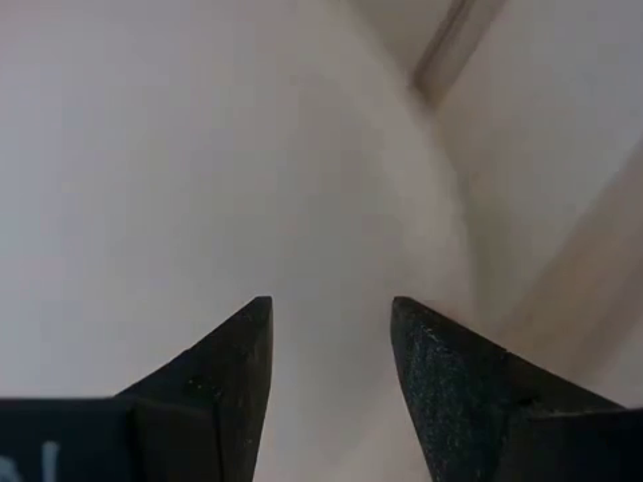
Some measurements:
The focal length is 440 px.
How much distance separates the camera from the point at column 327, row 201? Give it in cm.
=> 10.1
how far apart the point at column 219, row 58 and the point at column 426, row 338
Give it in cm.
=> 7.5
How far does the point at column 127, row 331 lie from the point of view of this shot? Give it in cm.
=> 11.2
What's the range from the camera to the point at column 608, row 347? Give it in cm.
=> 10.4
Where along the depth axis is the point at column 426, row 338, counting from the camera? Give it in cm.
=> 8.5
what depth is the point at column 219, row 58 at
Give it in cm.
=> 9.6
